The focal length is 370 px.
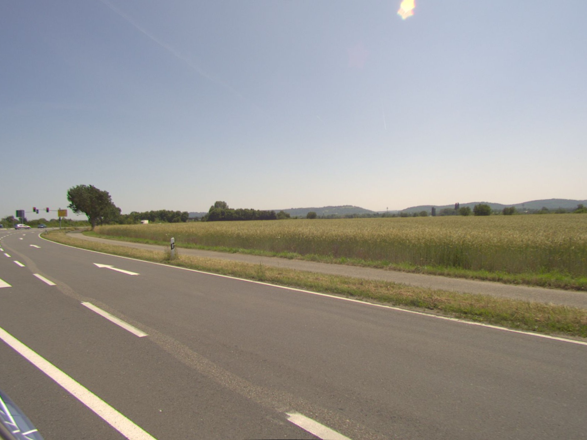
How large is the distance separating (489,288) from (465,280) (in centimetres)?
142

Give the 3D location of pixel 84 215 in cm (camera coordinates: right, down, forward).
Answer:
(-4375, -95, 7627)

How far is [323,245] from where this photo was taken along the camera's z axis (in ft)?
59.1

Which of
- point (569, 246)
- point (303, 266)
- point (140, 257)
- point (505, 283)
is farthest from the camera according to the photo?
point (140, 257)

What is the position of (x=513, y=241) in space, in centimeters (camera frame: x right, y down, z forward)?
(706, 67, 1182)

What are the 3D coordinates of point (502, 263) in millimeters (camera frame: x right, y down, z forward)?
(6882, 1395, 12163)

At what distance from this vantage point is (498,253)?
12.1 m

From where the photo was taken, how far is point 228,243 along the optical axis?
2400cm

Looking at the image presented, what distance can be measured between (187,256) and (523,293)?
14466mm

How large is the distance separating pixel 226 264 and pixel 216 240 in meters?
11.0

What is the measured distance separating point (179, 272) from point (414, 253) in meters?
8.78

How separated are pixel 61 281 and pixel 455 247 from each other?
1271 centimetres

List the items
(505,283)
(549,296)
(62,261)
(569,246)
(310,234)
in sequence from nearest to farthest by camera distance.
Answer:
1. (549,296)
2. (505,283)
3. (569,246)
4. (62,261)
5. (310,234)

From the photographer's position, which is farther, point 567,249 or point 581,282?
point 567,249

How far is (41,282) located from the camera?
9.90 metres

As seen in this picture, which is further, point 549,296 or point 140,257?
point 140,257

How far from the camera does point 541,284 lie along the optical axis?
9455 millimetres

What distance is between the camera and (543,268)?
10.6 m

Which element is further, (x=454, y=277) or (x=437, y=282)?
(x=454, y=277)

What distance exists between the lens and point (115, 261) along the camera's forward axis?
1632cm

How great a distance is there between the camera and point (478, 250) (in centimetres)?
1255

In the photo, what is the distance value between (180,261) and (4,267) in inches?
261

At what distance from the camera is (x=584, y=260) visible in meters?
10.4
